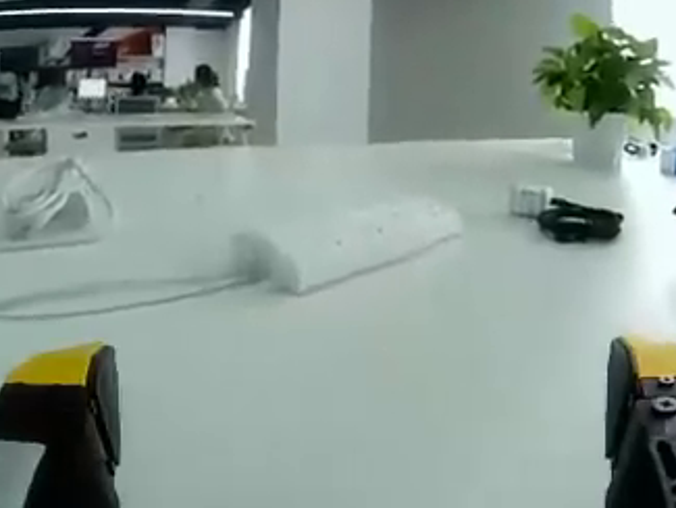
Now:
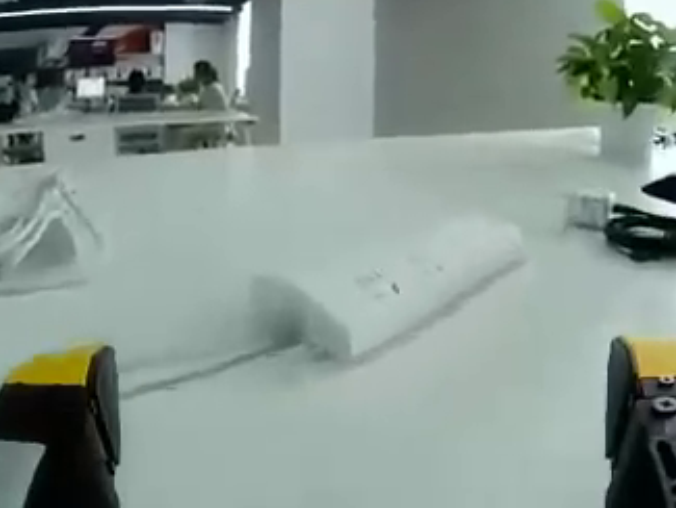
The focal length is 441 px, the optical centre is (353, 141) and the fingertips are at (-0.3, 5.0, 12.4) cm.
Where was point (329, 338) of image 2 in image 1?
[287, 277]
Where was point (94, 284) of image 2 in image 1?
[107, 241]
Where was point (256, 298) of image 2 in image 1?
[236, 248]
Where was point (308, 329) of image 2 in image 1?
[272, 270]
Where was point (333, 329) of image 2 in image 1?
[290, 271]
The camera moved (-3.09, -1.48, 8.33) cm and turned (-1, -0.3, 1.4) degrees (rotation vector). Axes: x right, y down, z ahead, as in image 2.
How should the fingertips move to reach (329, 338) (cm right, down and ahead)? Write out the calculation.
Match in image 1: (287, 277)
Lens distortion: too large to triangulate
Depth ≈ 22.6 cm
Right of the camera ≈ -1.3 cm
Down from the camera ≈ 10.8 cm
Offset = (right, down, depth) - fingertips = (-1.3, 10.8, 22.6) - (-0.3, 5.0, 12.4) = (-1.0, 5.8, 10.2) cm
Between the fingers? no
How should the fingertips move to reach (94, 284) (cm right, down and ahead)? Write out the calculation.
Match in image 1: (107, 241)
Lens distortion: too large to triangulate
Depth ≈ 27.1 cm
Right of the camera ≈ -19.1 cm
Down from the camera ≈ 10.4 cm
Offset = (right, down, depth) - fingertips = (-19.1, 10.4, 27.1) - (-0.3, 5.0, 12.4) = (-18.8, 5.4, 14.7) cm
Between the fingers? no
